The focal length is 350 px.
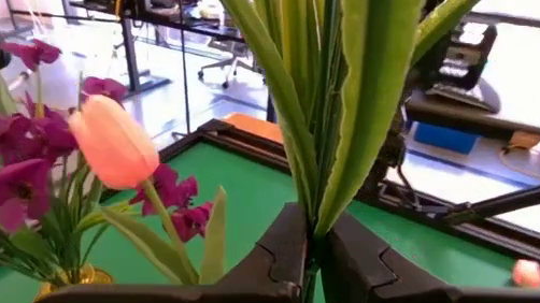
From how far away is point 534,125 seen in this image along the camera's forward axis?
2.804ft

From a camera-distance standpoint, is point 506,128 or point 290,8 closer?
point 290,8

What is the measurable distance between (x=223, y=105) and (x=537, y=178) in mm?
2515

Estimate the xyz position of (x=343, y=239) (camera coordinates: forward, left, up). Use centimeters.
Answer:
(7.9, -1.7, -2.0)

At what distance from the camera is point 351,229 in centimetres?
8.5

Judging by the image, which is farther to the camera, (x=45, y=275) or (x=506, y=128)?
(x=506, y=128)

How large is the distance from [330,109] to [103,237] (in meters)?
0.534

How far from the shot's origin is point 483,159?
2.519 m

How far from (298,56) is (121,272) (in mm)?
477

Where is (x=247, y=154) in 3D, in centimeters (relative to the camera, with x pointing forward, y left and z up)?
(74.8, 4.7, -0.6)

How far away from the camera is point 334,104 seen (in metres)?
0.086

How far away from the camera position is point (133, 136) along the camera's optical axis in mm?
170

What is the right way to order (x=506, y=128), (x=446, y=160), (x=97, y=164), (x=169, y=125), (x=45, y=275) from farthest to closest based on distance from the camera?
1. (x=169, y=125)
2. (x=446, y=160)
3. (x=506, y=128)
4. (x=45, y=275)
5. (x=97, y=164)

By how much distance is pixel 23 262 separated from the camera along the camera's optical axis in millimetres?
266

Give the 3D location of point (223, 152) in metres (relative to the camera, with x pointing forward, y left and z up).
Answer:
(0.773, 0.103, -0.002)

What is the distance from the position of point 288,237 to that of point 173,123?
292.8 centimetres

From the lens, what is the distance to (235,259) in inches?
19.90

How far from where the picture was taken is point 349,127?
75 millimetres

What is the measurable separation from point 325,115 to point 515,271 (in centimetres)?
56.7

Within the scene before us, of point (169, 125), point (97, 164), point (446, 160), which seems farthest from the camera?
point (169, 125)

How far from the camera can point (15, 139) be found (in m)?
0.219

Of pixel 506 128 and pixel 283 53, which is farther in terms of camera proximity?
pixel 506 128
